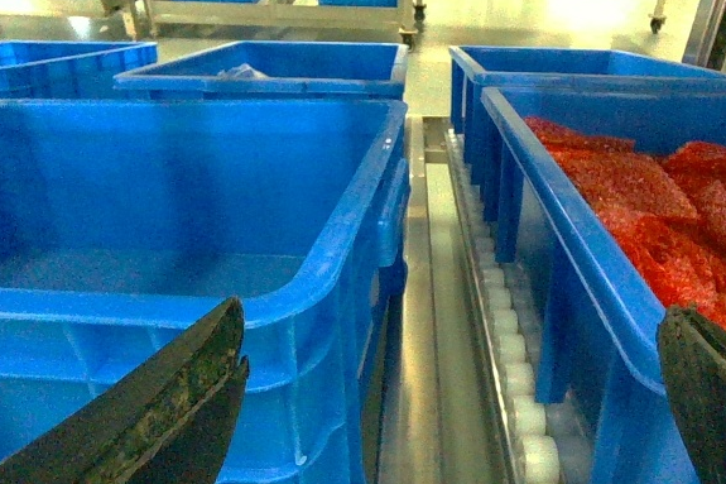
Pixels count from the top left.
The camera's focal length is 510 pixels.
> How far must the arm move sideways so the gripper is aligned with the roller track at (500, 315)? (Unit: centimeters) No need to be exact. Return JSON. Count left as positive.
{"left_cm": -8}
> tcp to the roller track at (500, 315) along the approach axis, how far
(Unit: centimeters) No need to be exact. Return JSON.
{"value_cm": 28}
